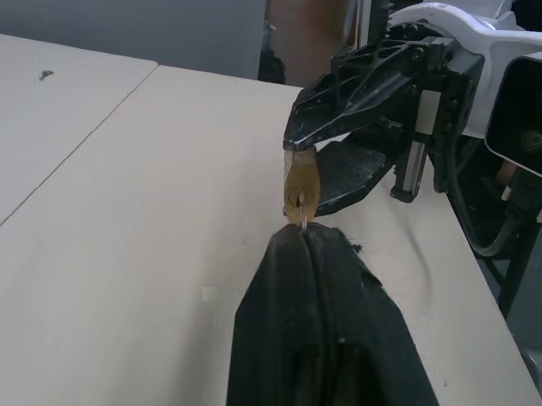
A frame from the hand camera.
### the point at column 504, row 328 vs the point at column 478, row 29, which is further away
The farther one is the point at column 504, row 328.

### the point at column 401, row 66 vs the point at column 379, row 298, which is further away
The farther one is the point at column 401, row 66.

### the point at column 227, row 234 vs the point at column 309, row 288, which is further away
The farther one is the point at column 227, row 234.

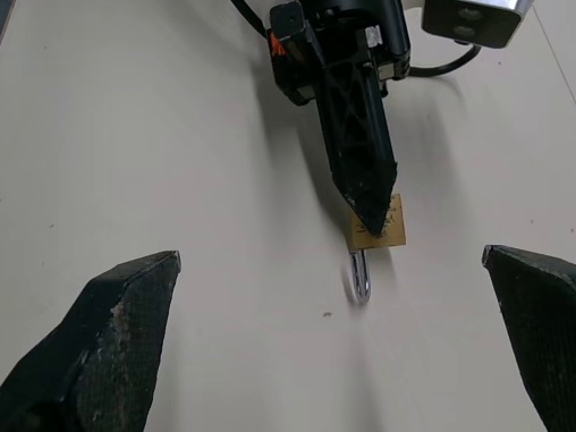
### the point at column 119, row 302 vs the point at column 400, row 407, which is further away
The farther one is the point at column 400, row 407.

### the point at column 394, row 325 vs the point at column 422, row 137, which is further away
The farther one is the point at column 422, row 137.

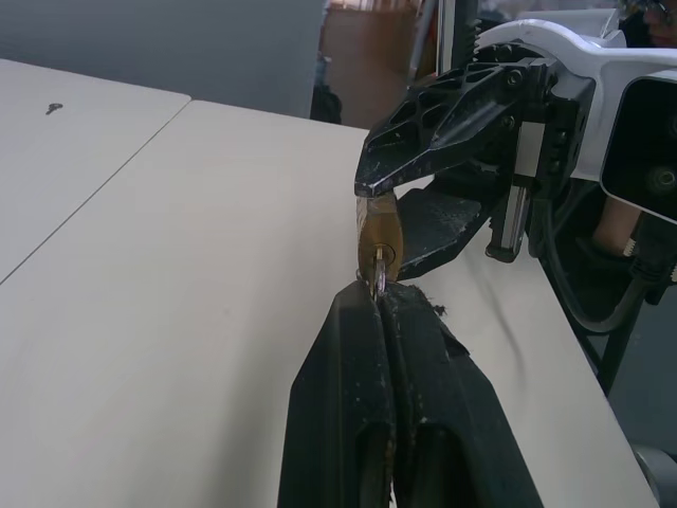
### the point at column 183, row 355 vs the point at column 487, row 411, which is further away
The farther one is the point at column 183, row 355.

### the point at column 234, row 461 vs the point at column 587, row 38, which is further away
The farther one is the point at column 234, row 461.

